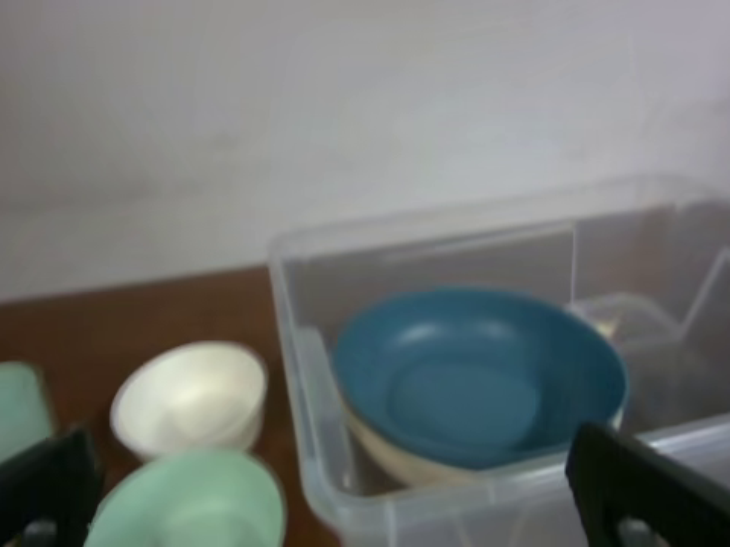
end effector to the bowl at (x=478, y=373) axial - 26.4 centimeters
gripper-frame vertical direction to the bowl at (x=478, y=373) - Down
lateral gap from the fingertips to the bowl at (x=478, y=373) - Right by 11.6 centimeters
